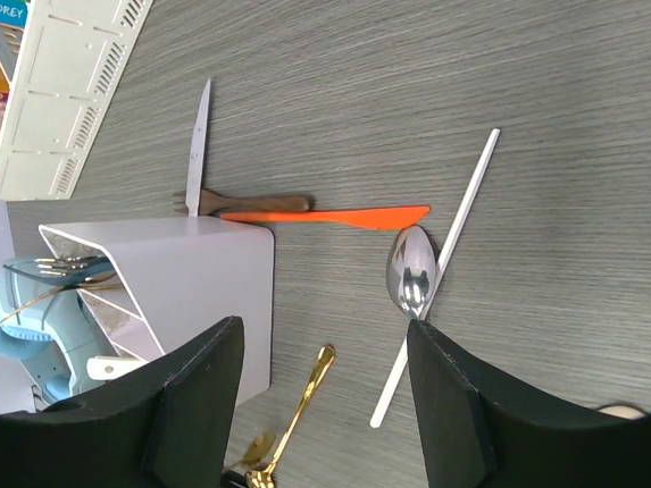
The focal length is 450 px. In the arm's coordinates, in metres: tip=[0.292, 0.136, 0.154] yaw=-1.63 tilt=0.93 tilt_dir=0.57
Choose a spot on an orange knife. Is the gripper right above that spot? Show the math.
Orange knife: at (395, 218)
Spot straight below the gripper: (476, 272)
Offset right in the image ≈ -0.052 m
Offset up in the image ≈ 0.029 m
Image right, in the arm's axes = (cos(yaw), sin(yaw)) = (cos(-1.63), sin(-1.63)) = (-0.059, -0.998)
Image up, in the arm's axes = (-sin(yaw), cos(yaw)) = (0.998, -0.059)
Move = offset right × image right + offset up × image up = -0.052 × (-0.059, -0.998) + 0.029 × (0.998, -0.059) = (0.032, 0.050) m
Goal = tip + move = (0.292, 0.136) + (0.032, 0.050) = (0.324, 0.186) m
Distance to move = √(0.032² + 0.050²) = 0.059 m
Lined up (within 0.02 m)? 0.059 ≥ 0.02, so no
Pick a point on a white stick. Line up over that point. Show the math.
White stick: at (474, 184)
Spot straight below the gripper: (476, 272)
Offset right in the image ≈ -0.002 m
Offset up in the image ≈ 0.050 m
Image right, in the arm's axes = (cos(yaw), sin(yaw)) = (cos(-1.63), sin(-1.63)) = (-0.059, -0.998)
Image up, in the arm's axes = (-sin(yaw), cos(yaw)) = (0.998, -0.059)
Move = offset right × image right + offset up × image up = -0.002 × (-0.059, -0.998) + 0.050 × (0.998, -0.059) = (0.050, -0.001) m
Goal = tip + move = (0.292, 0.136) + (0.050, -0.001) = (0.342, 0.135) m
Distance to move = √(0.050² + (-0.001)²) = 0.050 m
Lined up to begin with (within 0.02 m)? 0.050 ≥ 0.02, so no
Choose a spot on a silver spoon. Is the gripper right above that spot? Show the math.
Silver spoon: at (411, 260)
Spot straight below the gripper: (476, 272)
Offset right in the image ≈ -0.036 m
Offset up in the image ≈ 0.005 m
Image right, in the arm's axes = (cos(yaw), sin(yaw)) = (cos(-1.63), sin(-1.63)) = (-0.059, -0.998)
Image up, in the arm's axes = (-sin(yaw), cos(yaw)) = (0.998, -0.059)
Move = offset right × image right + offset up × image up = -0.036 × (-0.059, -0.998) + 0.005 × (0.998, -0.059) = (0.007, 0.036) m
Goal = tip + move = (0.292, 0.136) + (0.007, 0.036) = (0.299, 0.172) m
Distance to move = √(0.007² + 0.036²) = 0.037 m
Lined up (within 0.02 m)? 0.037 ≥ 0.02, so no
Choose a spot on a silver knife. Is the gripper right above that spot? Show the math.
Silver knife: at (194, 184)
Spot straight below the gripper: (476, 272)
Offset right in the image ≈ -0.252 m
Offset up in the image ≈ 0.053 m
Image right, in the arm's axes = (cos(yaw), sin(yaw)) = (cos(-1.63), sin(-1.63)) = (-0.059, -0.998)
Image up, in the arm's axes = (-sin(yaw), cos(yaw)) = (0.998, -0.059)
Move = offset right × image right + offset up × image up = -0.252 × (-0.059, -0.998) + 0.053 × (0.998, -0.059) = (0.068, 0.248) m
Goal = tip + move = (0.292, 0.136) + (0.068, 0.248) = (0.360, 0.384) m
Distance to move = √(0.068² + 0.248²) = 0.257 m
Lined up (within 0.02 m)? 0.257 ≥ 0.02, so no
